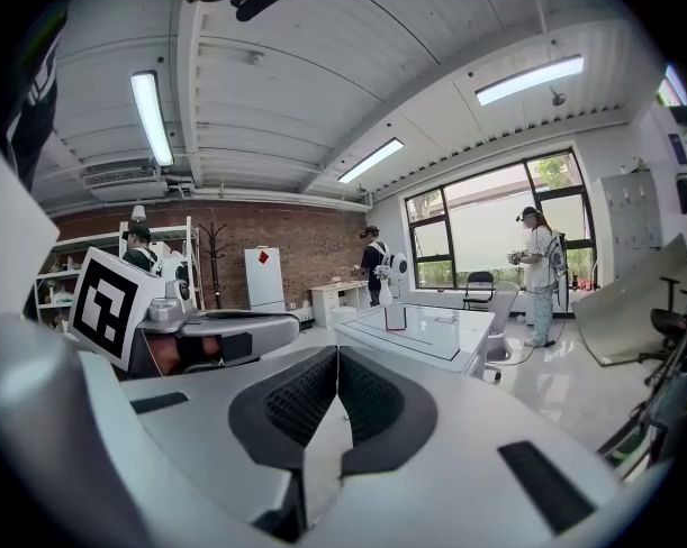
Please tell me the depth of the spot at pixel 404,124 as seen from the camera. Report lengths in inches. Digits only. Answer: 66.3
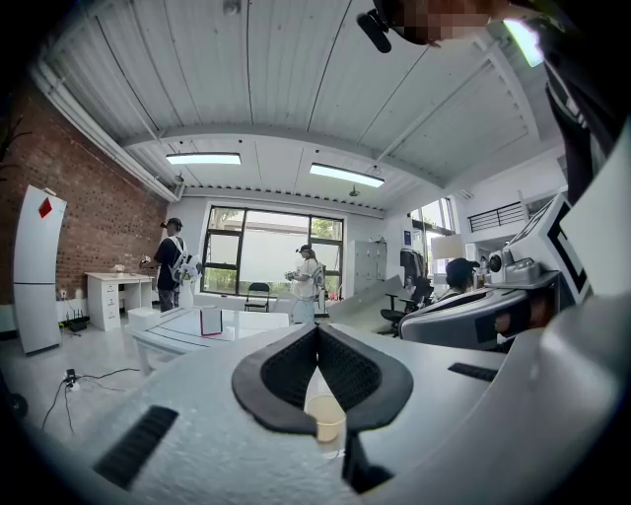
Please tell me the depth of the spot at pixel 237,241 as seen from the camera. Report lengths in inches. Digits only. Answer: 134.7
